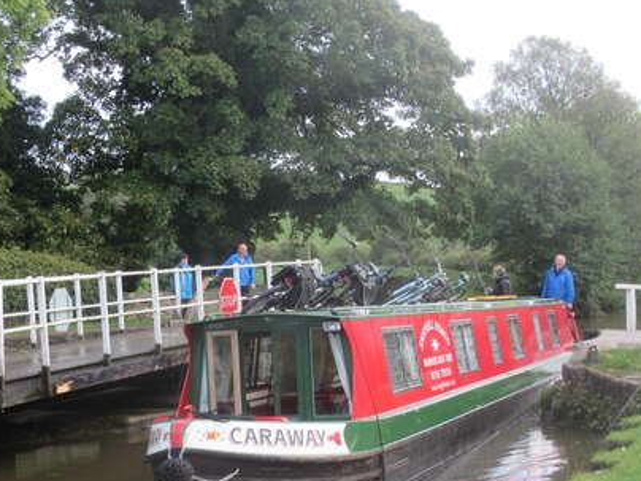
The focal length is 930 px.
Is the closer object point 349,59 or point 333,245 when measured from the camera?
point 349,59

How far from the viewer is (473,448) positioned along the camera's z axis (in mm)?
12245

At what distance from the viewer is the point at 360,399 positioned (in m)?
9.17

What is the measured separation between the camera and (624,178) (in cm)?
4633

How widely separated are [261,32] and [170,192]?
4.33 meters

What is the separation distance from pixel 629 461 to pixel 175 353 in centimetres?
734

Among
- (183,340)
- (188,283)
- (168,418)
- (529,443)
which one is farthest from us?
(188,283)

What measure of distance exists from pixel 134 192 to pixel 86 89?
11.0ft

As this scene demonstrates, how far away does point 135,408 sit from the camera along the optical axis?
16.1 metres

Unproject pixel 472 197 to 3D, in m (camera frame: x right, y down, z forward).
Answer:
(4.26, -1.20, 26.52)

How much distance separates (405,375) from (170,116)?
13.2m

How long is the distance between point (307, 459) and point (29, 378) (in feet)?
13.6

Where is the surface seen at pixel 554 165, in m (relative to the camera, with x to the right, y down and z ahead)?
(9.53, -3.02, 38.59)

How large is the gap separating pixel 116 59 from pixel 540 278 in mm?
22301

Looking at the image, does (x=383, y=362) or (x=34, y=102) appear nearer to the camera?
(x=383, y=362)

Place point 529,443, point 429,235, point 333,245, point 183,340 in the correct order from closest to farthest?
point 529,443, point 183,340, point 429,235, point 333,245

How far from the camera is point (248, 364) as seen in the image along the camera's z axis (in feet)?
32.1

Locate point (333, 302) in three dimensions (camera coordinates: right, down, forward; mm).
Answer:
(170, 786, 11774)

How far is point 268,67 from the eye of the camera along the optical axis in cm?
2240

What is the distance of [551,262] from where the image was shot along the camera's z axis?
3844 centimetres

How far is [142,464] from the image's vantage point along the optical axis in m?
12.0

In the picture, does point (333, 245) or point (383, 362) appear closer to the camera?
point (383, 362)

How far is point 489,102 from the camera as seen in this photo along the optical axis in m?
55.6
